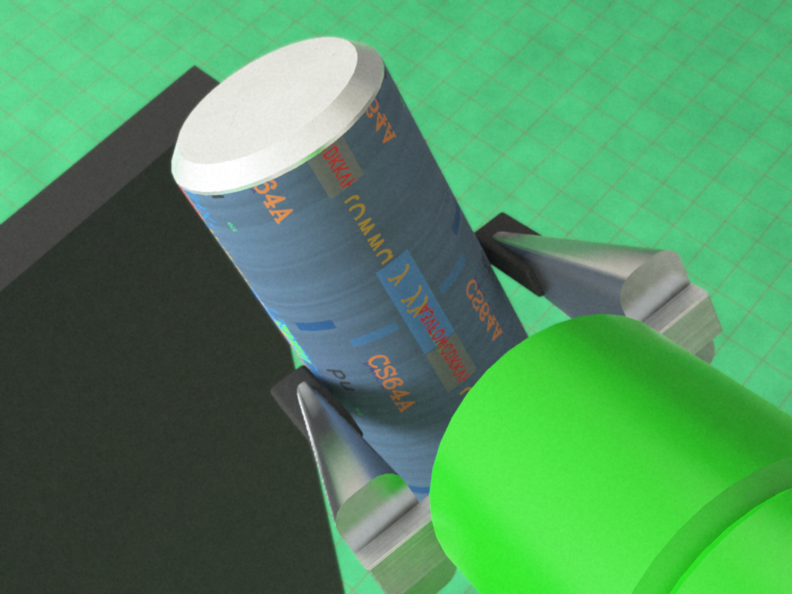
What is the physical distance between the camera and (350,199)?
0.800ft

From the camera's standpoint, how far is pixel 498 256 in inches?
11.21

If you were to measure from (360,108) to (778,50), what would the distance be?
1.453 m

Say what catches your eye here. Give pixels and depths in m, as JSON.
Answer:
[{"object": "can", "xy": [349, 240], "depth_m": 0.248}]

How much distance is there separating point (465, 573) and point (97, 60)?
58.29 inches

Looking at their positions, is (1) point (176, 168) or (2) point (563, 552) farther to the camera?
(1) point (176, 168)

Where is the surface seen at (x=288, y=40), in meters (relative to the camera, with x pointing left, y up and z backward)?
(0.148, 0.353, -1.596)

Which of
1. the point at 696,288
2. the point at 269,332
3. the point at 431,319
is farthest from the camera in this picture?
the point at 269,332

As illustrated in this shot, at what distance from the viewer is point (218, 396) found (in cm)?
53.1

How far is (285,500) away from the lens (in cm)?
68.4

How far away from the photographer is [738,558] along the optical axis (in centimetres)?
16.1

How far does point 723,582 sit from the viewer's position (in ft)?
0.525

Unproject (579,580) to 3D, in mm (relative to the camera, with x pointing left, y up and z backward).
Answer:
(-28, -44, -180)

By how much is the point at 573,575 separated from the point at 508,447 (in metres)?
0.028

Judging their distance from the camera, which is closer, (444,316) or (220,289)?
(444,316)

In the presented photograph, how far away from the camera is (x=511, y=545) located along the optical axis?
195 mm

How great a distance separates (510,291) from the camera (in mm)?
1382

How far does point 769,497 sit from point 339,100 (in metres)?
0.118
